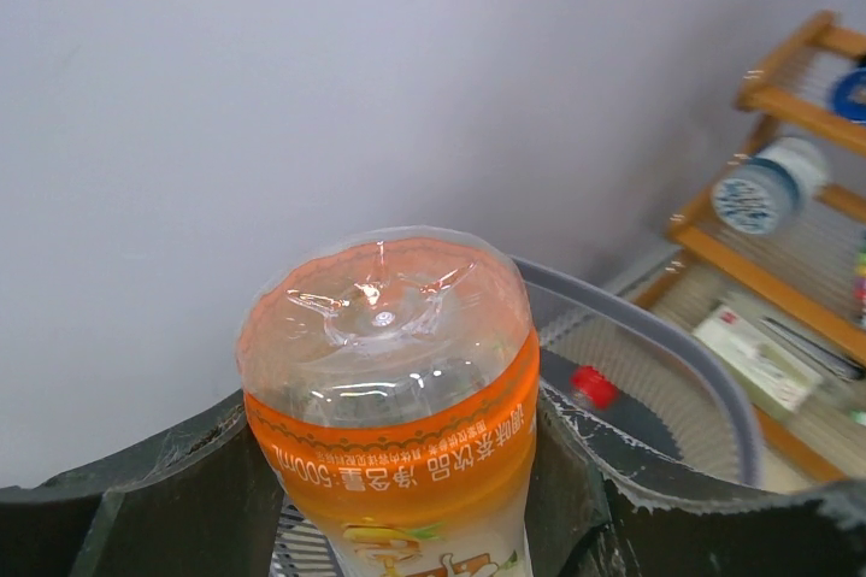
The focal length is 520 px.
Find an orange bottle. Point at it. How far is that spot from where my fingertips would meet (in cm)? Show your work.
Where the fingertips would meet: pixel (405, 377), depth ≈ 14.8 cm
Orange bottle: pixel (387, 347), depth ≈ 10.4 cm
Ahead = object depth − fingertip depth = 10.4 − 14.8 = -4.4 cm
Right of the fingertips ≈ -0.2 cm
Down from the fingertips ≈ -1.3 cm
Total distance = √(ahead² + right² + down²) = √((-4.4)² + (-0.2)² + (-1.3)²) = 4.6 cm
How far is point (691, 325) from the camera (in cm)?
59.5
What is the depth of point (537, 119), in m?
0.384
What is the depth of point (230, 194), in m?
0.281
